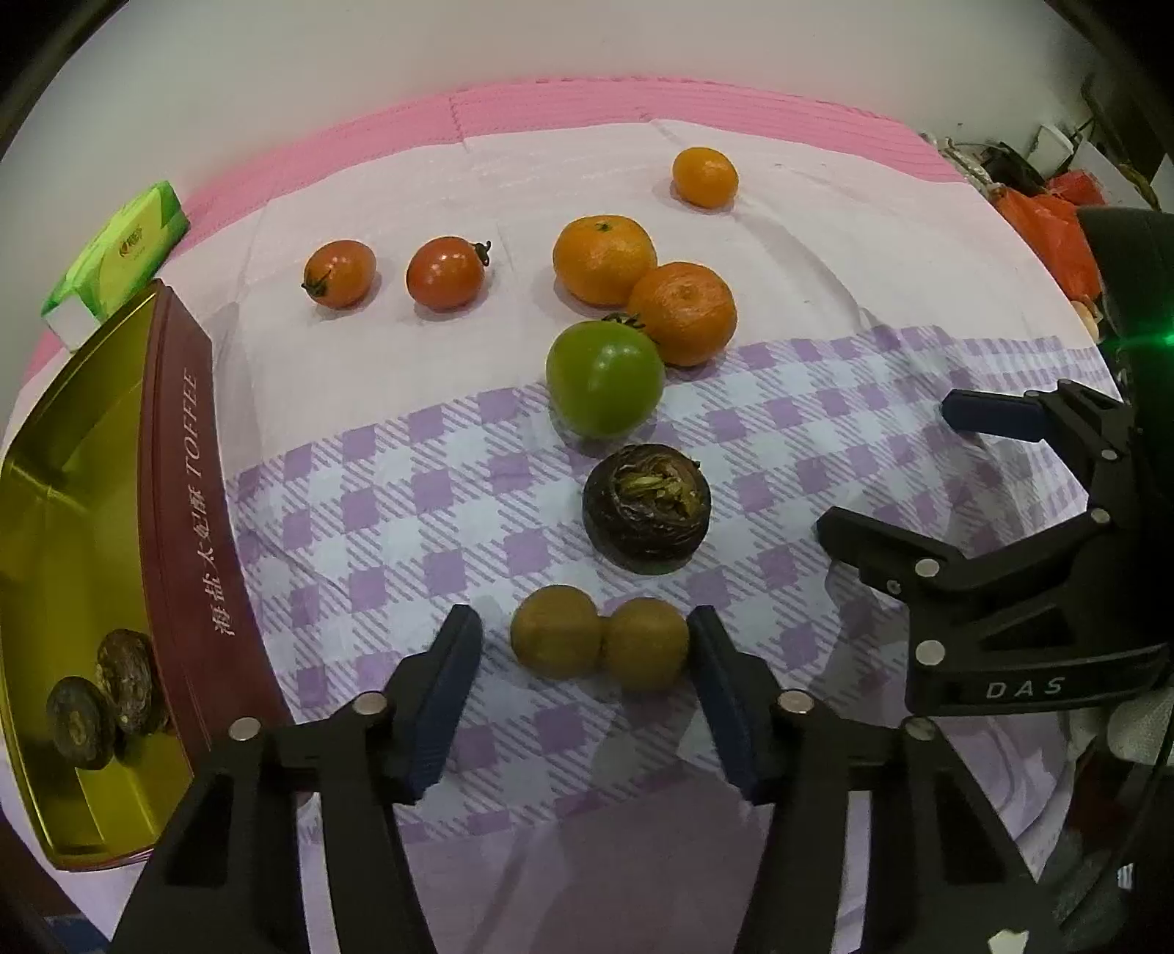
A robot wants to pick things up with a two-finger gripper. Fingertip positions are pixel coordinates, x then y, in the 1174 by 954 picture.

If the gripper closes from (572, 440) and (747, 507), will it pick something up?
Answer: No

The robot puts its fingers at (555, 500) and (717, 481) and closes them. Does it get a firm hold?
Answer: Yes

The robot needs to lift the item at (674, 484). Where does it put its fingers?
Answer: [[553, 475], [732, 553]]

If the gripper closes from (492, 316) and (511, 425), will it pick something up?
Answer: No

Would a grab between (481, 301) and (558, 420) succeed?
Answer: No

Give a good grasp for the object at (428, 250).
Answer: [[375, 316], [536, 257]]

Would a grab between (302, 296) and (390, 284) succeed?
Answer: Yes

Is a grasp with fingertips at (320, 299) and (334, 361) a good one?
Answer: No

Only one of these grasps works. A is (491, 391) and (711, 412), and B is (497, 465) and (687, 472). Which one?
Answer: A

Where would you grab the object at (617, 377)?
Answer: [[513, 396], [688, 416]]

